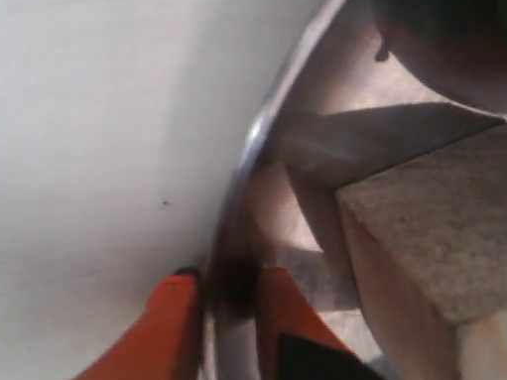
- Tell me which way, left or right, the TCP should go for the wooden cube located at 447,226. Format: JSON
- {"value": "right"}
